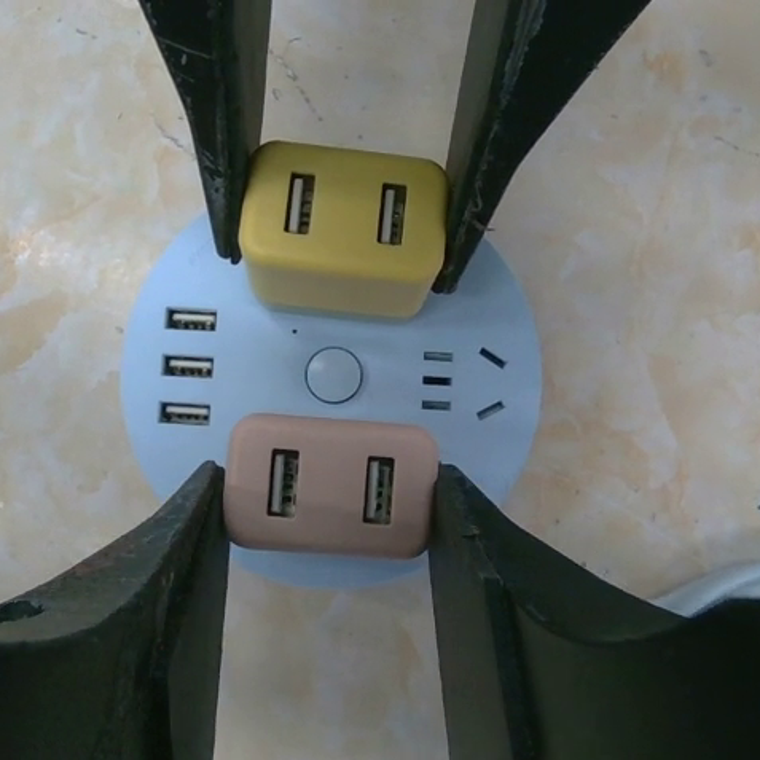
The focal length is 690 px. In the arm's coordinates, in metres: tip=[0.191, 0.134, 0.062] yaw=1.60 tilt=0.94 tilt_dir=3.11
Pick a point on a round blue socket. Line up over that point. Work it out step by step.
Round blue socket: pixel (438, 370)
Going straight down, the gripper lands at: (339, 482)
Gap right in the image: about 0.027 m
Gap up in the image: about 0.026 m
Image right, in the arm's axes = (cos(yaw), sin(yaw)) = (cos(1.60), sin(1.60)) = (-0.029, 1.000)
Image up, in the arm's axes = (-sin(yaw), cos(yaw)) = (-1.000, -0.029)
Move = gap right * image right + gap up * image up = 0.027 * (-0.029, 1.000) + 0.026 * (-1.000, -0.029) = (-0.027, 0.026) m
New position = tip + move = (0.191, 0.134) + (-0.027, 0.026) = (0.164, 0.160) m
Distance to move = sqrt((-0.027)^2 + 0.026^2) = 0.037 m
Lined up before the move (within 0.02 m)? 0.037 >= 0.02, so no
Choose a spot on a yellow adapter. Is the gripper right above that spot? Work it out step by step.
Yellow adapter: pixel (344, 206)
Going straight down, the gripper lands at: (339, 482)
Gap right in the image: about 0.000 m
Gap up in the image: about 0.054 m
Image right, in the arm's axes = (cos(yaw), sin(yaw)) = (cos(1.60), sin(1.60)) = (-0.029, 1.000)
Image up, in the arm's axes = (-sin(yaw), cos(yaw)) = (-1.000, -0.029)
Move = gap right * image right + gap up * image up = 0.000 * (-0.029, 1.000) + 0.054 * (-1.000, -0.029) = (-0.054, -0.002) m
New position = tip + move = (0.191, 0.134) + (-0.054, -0.002) = (0.137, 0.132) m
Distance to move = sqrt((-0.054)^2 + (-0.002)^2) = 0.054 m
Lined up (within 0.02 m)? 0.054 >= 0.02, so no
